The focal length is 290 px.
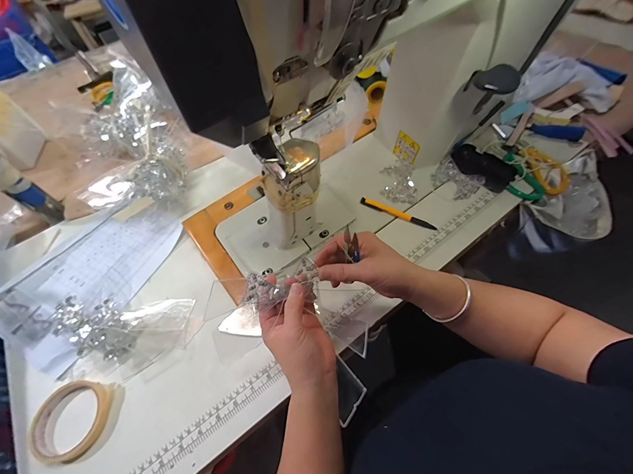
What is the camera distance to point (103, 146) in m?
0.609

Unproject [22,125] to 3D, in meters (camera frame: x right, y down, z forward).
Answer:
(-0.649, -0.247, 0.643)

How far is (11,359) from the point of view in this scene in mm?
431

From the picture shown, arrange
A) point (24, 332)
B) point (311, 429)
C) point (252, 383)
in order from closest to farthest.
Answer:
1. point (311, 429)
2. point (252, 383)
3. point (24, 332)

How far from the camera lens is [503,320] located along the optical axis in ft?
1.096

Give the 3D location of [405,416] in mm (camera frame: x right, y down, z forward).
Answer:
(85, 172, 279)

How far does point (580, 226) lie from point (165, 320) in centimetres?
72.7

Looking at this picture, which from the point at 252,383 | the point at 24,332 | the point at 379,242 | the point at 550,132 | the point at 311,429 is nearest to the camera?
the point at 311,429

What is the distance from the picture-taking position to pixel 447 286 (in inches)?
13.26

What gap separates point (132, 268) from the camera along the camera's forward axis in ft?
1.647

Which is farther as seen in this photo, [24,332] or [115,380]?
[24,332]

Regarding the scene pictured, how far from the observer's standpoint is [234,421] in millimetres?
366

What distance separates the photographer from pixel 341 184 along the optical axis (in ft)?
1.749

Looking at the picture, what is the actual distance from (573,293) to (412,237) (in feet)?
3.523

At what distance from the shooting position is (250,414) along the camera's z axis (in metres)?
0.369

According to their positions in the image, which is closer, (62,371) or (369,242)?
(369,242)

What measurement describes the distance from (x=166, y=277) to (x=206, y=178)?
0.221 metres

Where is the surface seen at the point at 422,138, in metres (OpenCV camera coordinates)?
(0.190, -0.176, 0.520)

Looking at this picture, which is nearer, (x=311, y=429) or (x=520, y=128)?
(x=311, y=429)

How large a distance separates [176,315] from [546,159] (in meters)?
0.687

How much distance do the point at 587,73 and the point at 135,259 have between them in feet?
3.186

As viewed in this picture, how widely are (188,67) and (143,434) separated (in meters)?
0.424

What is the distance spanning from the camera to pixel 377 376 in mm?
570
